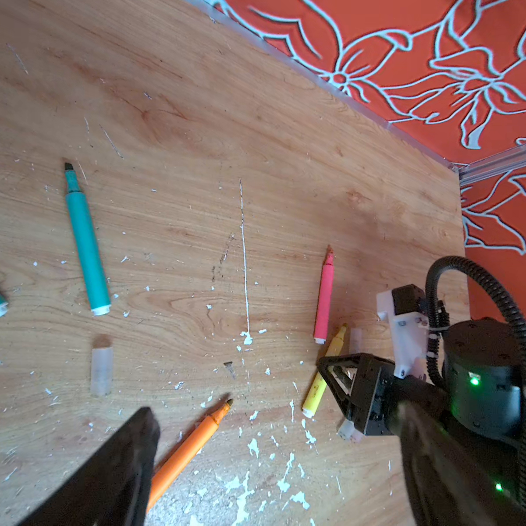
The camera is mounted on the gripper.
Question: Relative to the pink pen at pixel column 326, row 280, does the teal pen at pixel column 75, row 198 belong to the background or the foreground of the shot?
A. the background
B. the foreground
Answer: B.

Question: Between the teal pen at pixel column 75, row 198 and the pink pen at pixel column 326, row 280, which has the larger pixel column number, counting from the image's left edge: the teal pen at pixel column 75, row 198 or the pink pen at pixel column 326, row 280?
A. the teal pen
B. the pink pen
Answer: B.

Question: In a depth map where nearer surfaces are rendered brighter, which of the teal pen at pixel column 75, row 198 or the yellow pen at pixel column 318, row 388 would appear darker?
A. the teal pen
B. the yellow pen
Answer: B.

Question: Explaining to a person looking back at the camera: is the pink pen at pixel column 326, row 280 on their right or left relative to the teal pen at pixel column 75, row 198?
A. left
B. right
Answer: A.

